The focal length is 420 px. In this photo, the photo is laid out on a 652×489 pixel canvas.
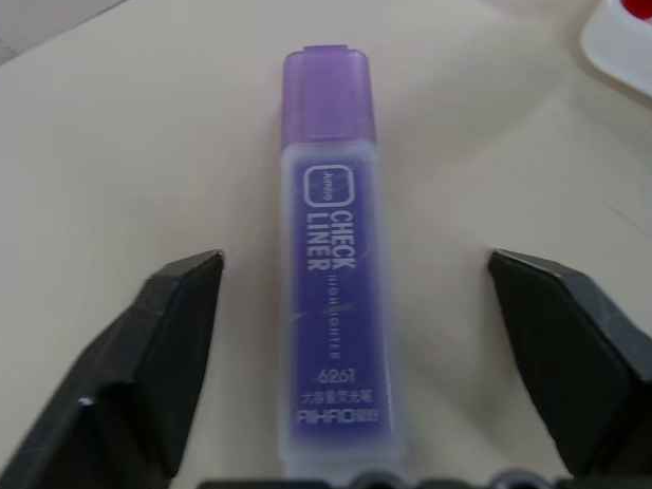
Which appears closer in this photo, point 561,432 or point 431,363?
point 561,432

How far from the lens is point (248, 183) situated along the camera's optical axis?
0.117m

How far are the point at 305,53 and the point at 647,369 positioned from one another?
104 mm

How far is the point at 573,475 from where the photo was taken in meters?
0.070

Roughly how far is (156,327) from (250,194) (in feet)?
0.189

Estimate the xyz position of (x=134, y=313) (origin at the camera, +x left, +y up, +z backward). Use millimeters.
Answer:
(31, -11, -67)

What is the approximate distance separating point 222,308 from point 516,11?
138mm

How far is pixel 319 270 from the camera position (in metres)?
0.089

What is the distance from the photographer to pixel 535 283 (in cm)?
8.0

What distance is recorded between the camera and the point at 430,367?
3.68 inches

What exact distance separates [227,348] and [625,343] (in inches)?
2.98

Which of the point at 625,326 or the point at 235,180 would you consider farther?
the point at 235,180

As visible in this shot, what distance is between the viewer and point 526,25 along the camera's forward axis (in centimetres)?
13.8

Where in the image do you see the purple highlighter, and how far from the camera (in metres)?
[334, 297], 0.087 metres

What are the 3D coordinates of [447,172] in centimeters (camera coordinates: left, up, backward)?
(-3.3, 2.0, -11.5)

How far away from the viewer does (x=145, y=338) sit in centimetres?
6.3

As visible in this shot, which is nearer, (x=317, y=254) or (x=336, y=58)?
(x=317, y=254)

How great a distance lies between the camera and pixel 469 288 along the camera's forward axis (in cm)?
10.1
